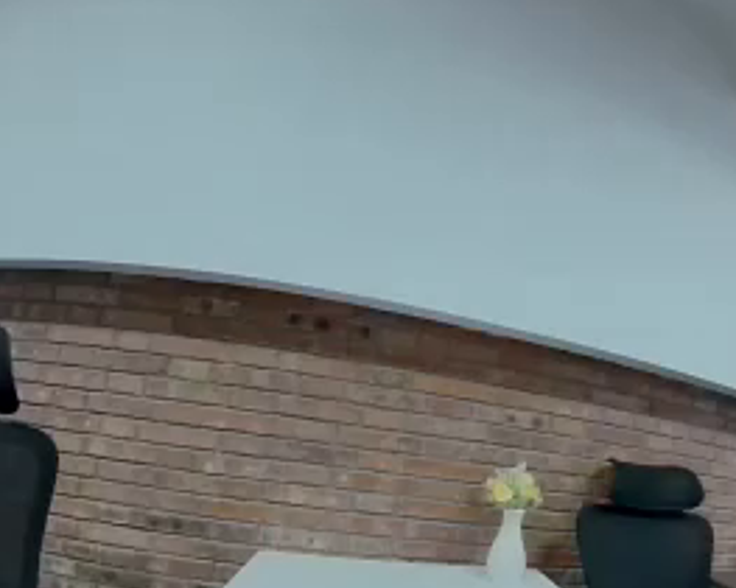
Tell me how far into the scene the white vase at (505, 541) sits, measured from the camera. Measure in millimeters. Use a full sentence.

The camera sees the white vase at (505, 541) at a depth of 896 mm.

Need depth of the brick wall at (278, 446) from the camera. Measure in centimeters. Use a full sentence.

The brick wall at (278, 446) sits 112.6 cm from the camera.

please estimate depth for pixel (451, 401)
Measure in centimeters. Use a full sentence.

Pixel (451, 401) sits 115.5 cm from the camera.

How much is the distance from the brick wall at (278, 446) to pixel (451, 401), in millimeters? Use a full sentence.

Going straight from the brick wall at (278, 446) to pixel (451, 401) covers 490 mm.

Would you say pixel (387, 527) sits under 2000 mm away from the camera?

yep

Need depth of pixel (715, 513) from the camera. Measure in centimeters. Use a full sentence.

Pixel (715, 513) sits 101.1 cm from the camera.

